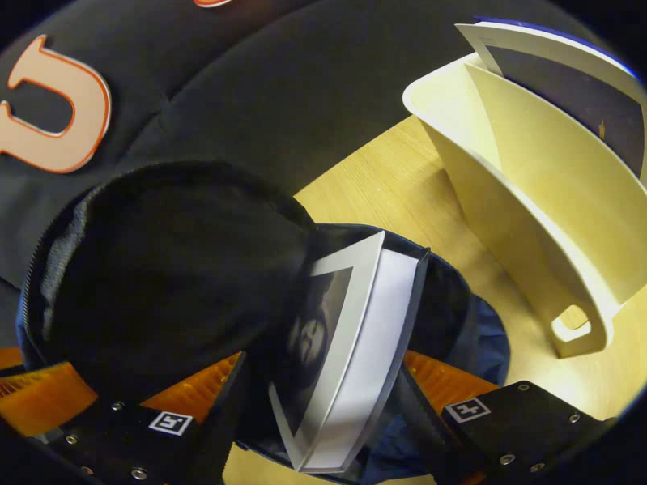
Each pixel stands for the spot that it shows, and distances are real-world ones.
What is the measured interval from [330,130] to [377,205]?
0.18m

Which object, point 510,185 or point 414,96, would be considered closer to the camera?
point 510,185

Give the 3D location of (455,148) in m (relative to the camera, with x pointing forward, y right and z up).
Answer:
(0.149, 0.090, 0.071)

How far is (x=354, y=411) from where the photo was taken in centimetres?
9.1

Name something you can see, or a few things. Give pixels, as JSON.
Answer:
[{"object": "white-paged book", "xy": [355, 351]}, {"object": "cream bookshelf", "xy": [546, 214]}]

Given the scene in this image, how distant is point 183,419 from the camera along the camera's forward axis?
0.06 meters

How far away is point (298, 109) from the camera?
373mm

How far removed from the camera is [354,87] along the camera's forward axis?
34.8cm

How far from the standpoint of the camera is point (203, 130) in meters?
0.34

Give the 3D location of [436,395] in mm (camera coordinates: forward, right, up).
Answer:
(81, 48, -70)

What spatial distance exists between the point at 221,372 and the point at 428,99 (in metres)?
0.26

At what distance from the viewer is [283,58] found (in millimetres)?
275

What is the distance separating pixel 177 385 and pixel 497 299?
296mm

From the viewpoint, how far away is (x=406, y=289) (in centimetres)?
10.9

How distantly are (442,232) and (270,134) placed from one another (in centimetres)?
32.5

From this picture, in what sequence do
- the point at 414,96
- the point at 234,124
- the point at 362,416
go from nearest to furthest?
the point at 362,416, the point at 414,96, the point at 234,124

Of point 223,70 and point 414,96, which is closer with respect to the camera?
point 414,96

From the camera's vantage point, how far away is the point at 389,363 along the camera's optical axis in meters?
0.10
